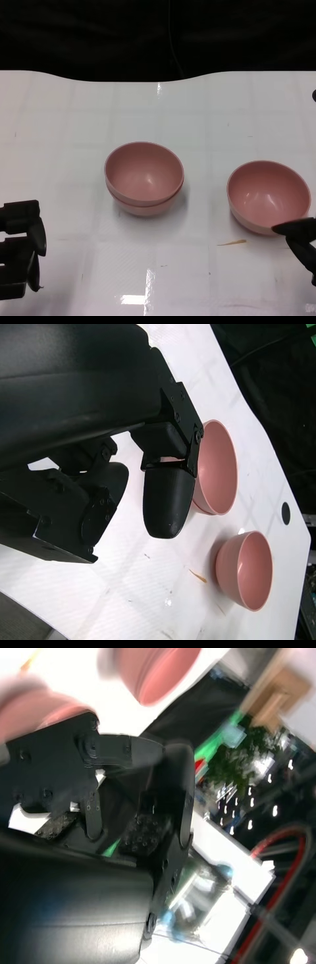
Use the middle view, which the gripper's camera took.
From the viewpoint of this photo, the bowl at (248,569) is 44.4 centimetres away.
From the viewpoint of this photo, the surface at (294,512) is 69.2 centimetres away.
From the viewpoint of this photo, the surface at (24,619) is 74.0 centimetres away.
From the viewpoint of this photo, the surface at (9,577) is 21.5 centimetres away.
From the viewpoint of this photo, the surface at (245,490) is 51.5 centimetres away.
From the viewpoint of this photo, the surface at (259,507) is 54.9 centimetres away.
